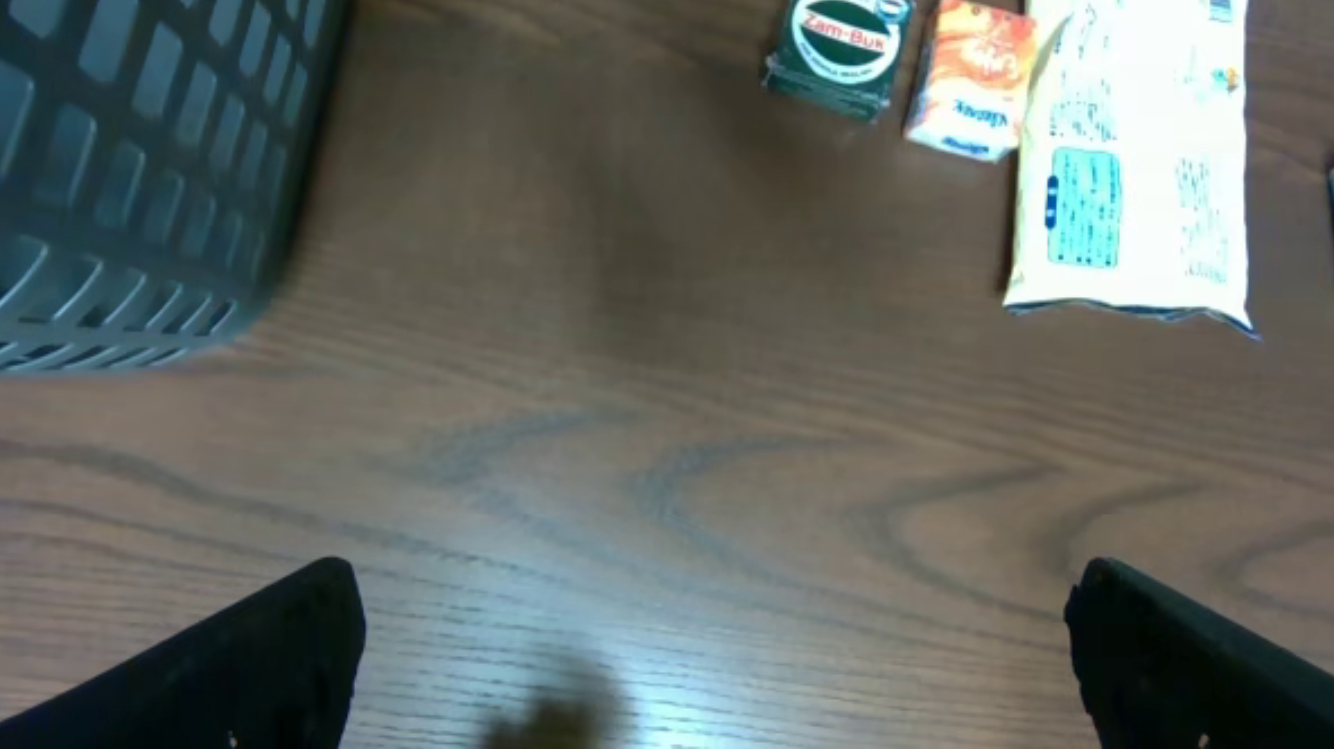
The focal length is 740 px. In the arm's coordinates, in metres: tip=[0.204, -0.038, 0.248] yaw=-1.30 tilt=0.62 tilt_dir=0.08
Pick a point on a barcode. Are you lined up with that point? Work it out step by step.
Barcode: pixel (1217, 1)
Where the gripper would land if lowered vertically: (633, 498)
Offset right in the image: about 0.294 m
Offset up in the image: about 0.255 m
Image right, in the arm's axes = (cos(yaw), sin(yaw)) = (cos(-1.30), sin(-1.30)) = (0.267, -0.964)
Image up, in the arm's axes = (-sin(yaw), cos(yaw)) = (0.964, 0.267)
Move = offset right * image right + offset up * image up = 0.294 * (0.267, -0.964) + 0.255 * (0.964, 0.267) = (0.324, -0.215) m
Goal = tip + move = (0.204, -0.038) + (0.324, -0.215) = (0.528, -0.253) m
Distance to move = sqrt(0.324^2 + (-0.215)^2) = 0.389 m
Lined up (within 0.02 m)? 0.389 >= 0.02, so no
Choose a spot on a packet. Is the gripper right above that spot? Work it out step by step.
Packet: pixel (1134, 138)
Where the gripper would land if lowered vertically: (633, 498)
Offset right in the image: about 0.243 m
Offset up in the image: about 0.177 m
Image right, in the arm's axes = (cos(yaw), sin(yaw)) = (cos(-1.30), sin(-1.30)) = (0.267, -0.964)
Image up, in the arm's axes = (-sin(yaw), cos(yaw)) = (0.964, 0.267)
Move = offset right * image right + offset up * image up = 0.243 * (0.267, -0.964) + 0.177 * (0.964, 0.267) = (0.236, -0.187) m
Goal = tip + move = (0.204, -0.038) + (0.236, -0.187) = (0.440, -0.225) m
Distance to move = sqrt(0.236^2 + (-0.187)^2) = 0.301 m
Lined up (within 0.02 m)? 0.301 >= 0.02, so no
